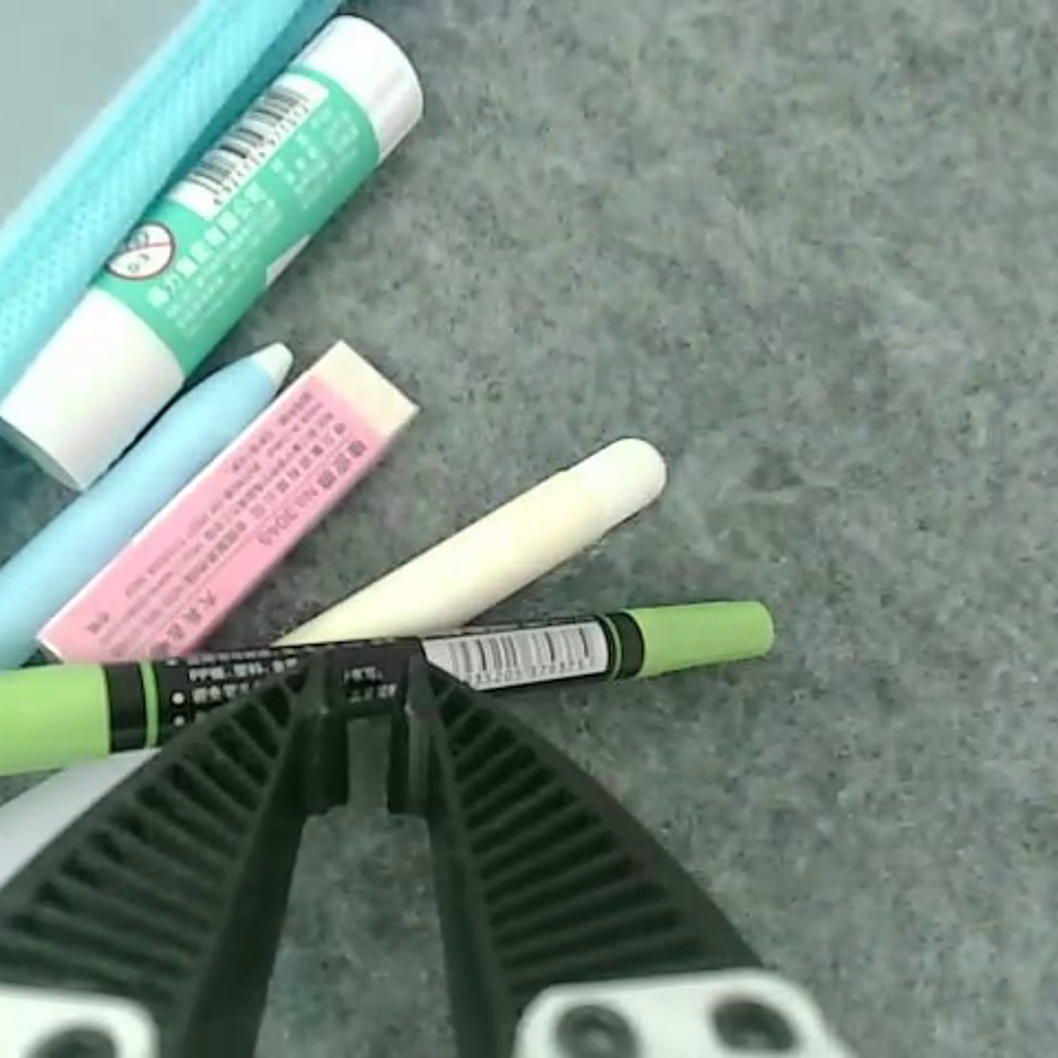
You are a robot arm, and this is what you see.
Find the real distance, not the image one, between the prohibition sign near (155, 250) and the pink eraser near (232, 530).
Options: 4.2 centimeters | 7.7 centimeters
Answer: 4.2 centimeters
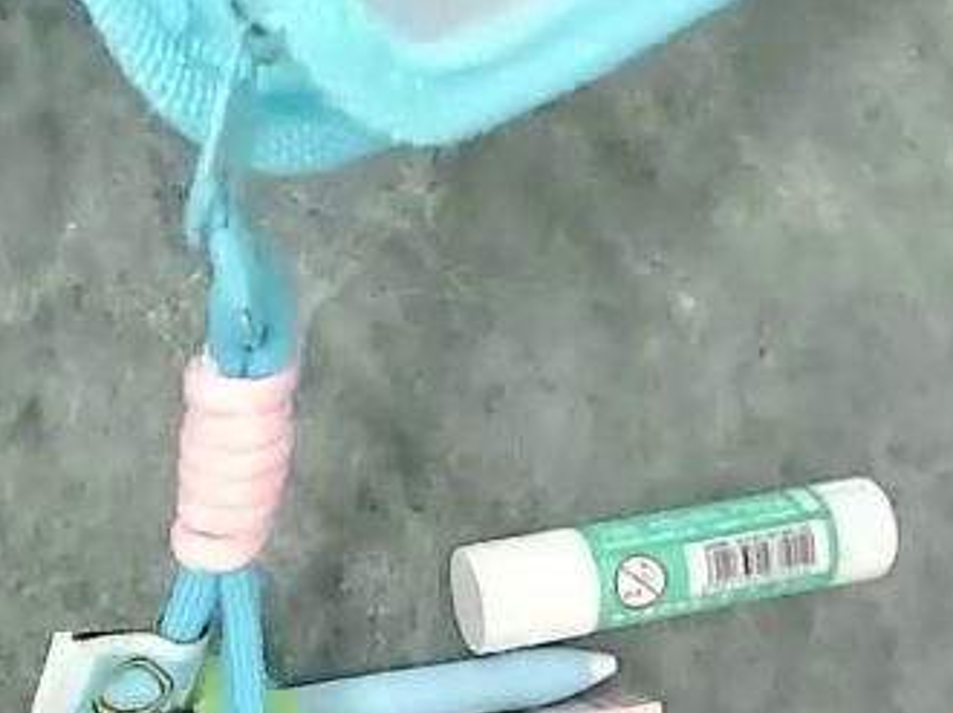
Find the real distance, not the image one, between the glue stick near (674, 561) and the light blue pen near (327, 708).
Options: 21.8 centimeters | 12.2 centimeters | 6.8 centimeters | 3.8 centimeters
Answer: 6.8 centimeters
